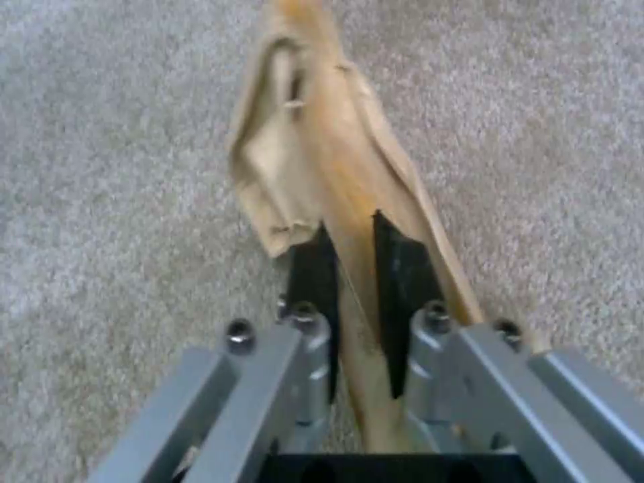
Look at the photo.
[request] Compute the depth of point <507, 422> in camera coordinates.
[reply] approximately 6.2 cm
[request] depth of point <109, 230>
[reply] approximately 16.4 cm
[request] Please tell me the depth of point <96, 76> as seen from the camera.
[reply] approximately 19.2 cm
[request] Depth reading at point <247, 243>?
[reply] approximately 16.2 cm
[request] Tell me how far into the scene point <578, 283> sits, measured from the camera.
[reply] approximately 15.6 cm
